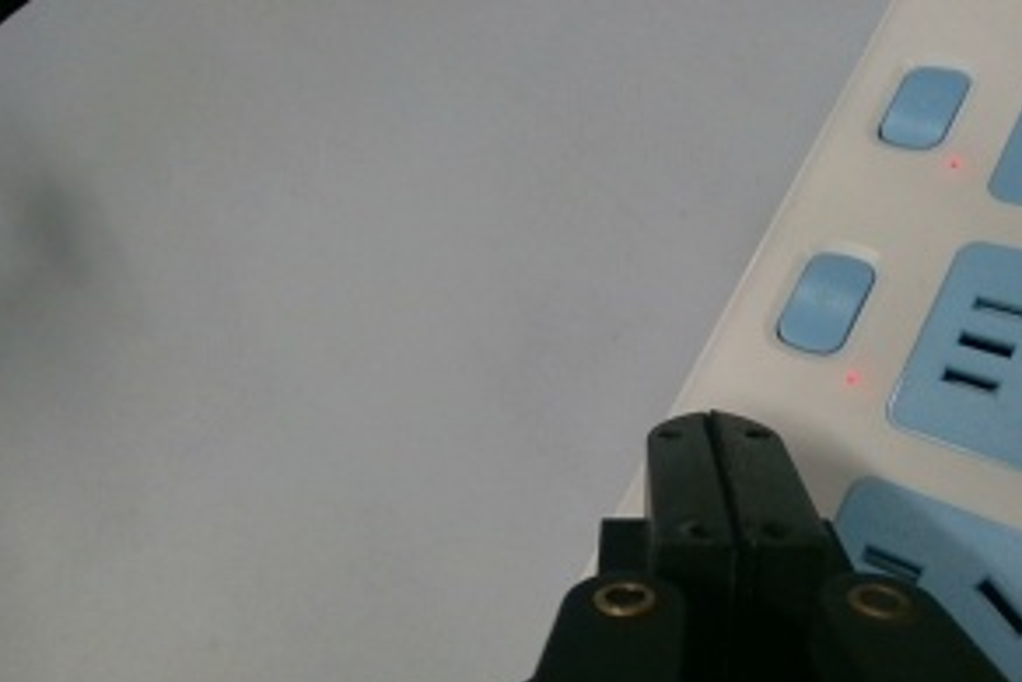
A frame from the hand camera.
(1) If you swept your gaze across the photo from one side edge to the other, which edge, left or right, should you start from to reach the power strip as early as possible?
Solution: right
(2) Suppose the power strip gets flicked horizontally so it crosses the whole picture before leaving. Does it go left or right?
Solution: left
